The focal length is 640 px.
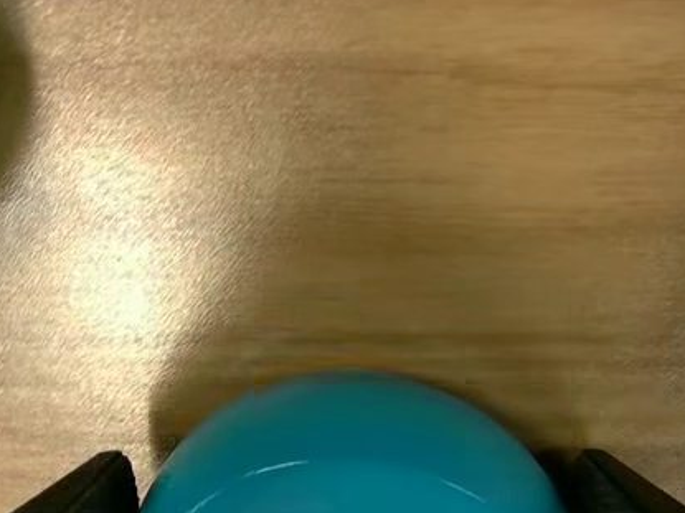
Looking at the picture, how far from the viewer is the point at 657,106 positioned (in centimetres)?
7.9

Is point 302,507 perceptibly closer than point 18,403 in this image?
Yes

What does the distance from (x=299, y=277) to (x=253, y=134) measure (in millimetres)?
21

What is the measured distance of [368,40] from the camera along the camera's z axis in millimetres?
81

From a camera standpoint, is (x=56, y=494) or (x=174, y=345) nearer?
(x=56, y=494)

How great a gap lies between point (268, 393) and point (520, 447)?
35mm

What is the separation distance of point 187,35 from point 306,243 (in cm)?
3.2

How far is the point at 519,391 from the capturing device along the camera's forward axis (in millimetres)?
93

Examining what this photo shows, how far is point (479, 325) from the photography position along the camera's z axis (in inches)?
3.57

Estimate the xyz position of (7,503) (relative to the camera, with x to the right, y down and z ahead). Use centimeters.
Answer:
(-5.8, 4.3, 11.0)

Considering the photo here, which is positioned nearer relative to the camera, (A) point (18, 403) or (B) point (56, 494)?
(B) point (56, 494)

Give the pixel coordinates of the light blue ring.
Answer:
[362, 492]

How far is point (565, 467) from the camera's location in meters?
0.096

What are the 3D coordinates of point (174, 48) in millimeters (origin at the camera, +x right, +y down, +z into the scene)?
(-22, -27, 84)

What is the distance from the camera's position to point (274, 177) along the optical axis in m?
0.087

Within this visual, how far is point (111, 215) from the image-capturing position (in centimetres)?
9.2

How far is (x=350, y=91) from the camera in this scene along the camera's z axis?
0.272 feet
